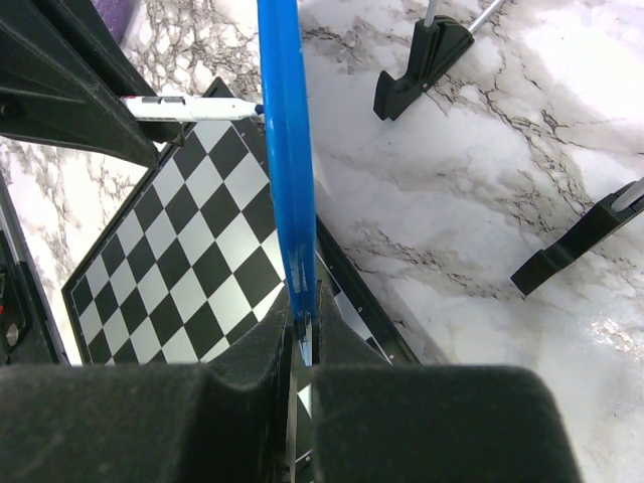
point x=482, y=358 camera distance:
23.4 cm
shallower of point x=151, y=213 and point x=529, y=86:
point x=529, y=86
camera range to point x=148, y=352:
36.4 cm
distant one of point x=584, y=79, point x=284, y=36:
point x=584, y=79
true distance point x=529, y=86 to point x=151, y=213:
33.5 cm
